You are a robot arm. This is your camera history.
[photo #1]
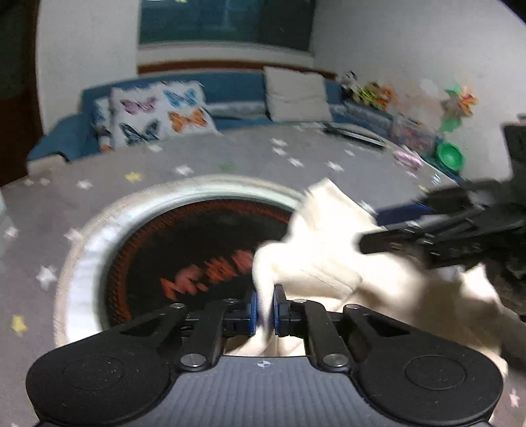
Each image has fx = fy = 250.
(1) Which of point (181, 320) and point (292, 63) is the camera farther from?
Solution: Point (292, 63).
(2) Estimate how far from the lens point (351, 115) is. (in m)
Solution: 2.04 m.
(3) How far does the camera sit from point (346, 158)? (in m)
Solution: 0.43 m.
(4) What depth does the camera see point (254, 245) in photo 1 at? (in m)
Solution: 0.23 m.
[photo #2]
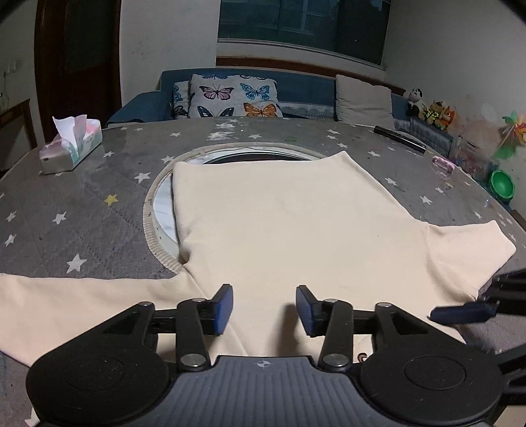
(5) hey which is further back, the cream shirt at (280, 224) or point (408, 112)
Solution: Point (408, 112).
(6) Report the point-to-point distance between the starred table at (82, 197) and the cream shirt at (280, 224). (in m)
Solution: 0.26 m.
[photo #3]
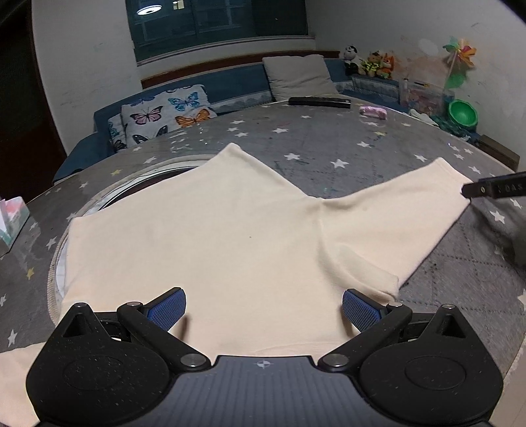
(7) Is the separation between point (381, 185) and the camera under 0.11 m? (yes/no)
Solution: No.
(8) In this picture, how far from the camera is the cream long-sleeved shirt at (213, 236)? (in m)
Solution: 0.23 m.
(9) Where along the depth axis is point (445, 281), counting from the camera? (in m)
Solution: 0.16 m.
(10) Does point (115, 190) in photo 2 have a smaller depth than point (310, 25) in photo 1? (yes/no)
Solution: Yes.
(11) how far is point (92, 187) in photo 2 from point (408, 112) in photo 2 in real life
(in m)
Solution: 2.61 m.
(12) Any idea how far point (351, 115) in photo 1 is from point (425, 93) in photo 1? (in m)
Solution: 0.77 m.
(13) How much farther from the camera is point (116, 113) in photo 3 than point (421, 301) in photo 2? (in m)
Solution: 1.16 m.
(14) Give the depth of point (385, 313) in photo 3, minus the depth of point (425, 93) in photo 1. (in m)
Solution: -1.38 m.
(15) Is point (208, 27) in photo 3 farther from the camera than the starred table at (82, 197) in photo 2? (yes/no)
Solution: Yes.
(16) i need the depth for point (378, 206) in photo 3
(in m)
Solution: 0.22 m.
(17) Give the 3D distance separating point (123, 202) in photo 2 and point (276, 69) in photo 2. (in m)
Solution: 2.11 m.
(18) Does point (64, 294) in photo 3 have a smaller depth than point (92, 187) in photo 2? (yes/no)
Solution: Yes.
